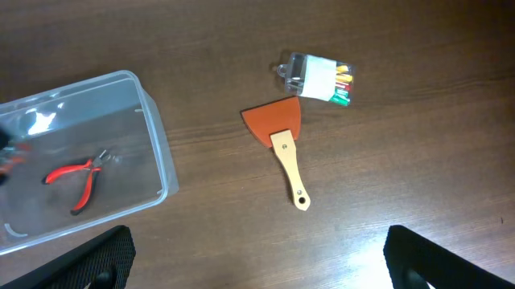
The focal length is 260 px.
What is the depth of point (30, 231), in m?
0.412
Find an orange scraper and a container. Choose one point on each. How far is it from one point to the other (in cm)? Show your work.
Orange scraper: pixel (272, 120), depth: about 43.5 cm
Container: pixel (93, 116), depth: about 43.5 cm
Offset in the image plane: about 29.9 cm
Depth offset = 43.5 - 43.5 = 0.0 cm
Total distance = sqrt(offset in the image plane^2 + depth offset^2) = sqrt(29.9^2 + 0.0^2) = 29.9 cm
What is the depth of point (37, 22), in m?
0.466
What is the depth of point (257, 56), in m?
0.460
